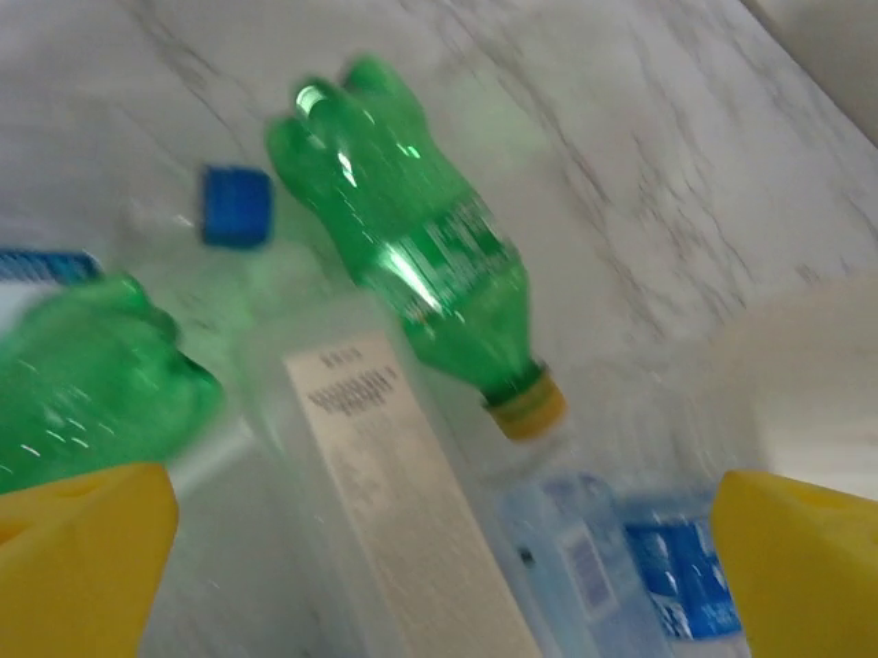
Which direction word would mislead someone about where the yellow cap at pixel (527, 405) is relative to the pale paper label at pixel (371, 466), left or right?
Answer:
left
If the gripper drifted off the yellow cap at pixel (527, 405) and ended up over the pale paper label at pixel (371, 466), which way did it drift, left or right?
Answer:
left
